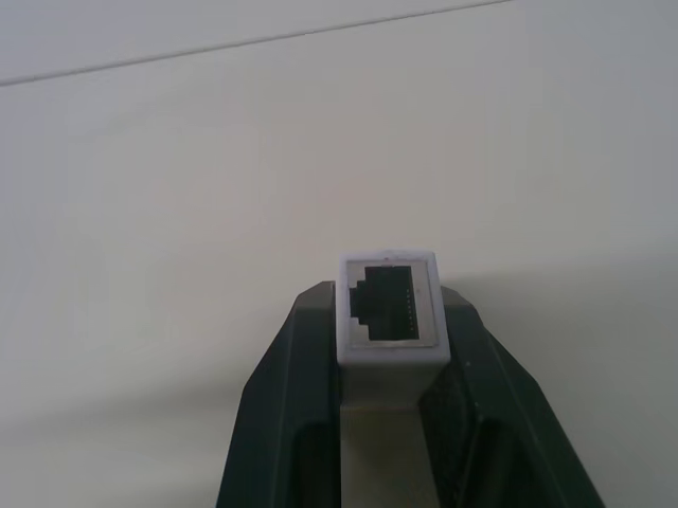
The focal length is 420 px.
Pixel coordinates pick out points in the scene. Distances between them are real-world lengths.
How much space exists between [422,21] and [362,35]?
0.026m

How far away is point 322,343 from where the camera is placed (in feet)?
0.221

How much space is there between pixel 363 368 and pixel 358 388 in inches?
0.44

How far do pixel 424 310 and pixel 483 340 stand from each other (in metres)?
0.011

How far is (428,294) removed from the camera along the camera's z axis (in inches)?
2.81

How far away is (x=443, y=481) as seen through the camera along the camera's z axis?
0.068 metres

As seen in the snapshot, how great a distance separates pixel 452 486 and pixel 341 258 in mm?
41

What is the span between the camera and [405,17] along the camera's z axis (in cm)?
17.4

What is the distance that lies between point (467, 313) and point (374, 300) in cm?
1.9

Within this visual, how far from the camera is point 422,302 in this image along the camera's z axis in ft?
0.232

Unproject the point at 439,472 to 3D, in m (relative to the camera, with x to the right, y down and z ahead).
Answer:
(0.017, 0.037, 0.070)

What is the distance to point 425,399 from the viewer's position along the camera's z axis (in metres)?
0.080

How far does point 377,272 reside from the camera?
2.88 inches

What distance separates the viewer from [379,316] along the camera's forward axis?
0.226ft

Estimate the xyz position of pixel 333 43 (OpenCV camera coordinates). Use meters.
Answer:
(-0.002, -0.086, 0.169)

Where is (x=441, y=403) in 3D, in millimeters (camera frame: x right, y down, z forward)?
(17, 25, 71)

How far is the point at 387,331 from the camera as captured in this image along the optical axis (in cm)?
6.8
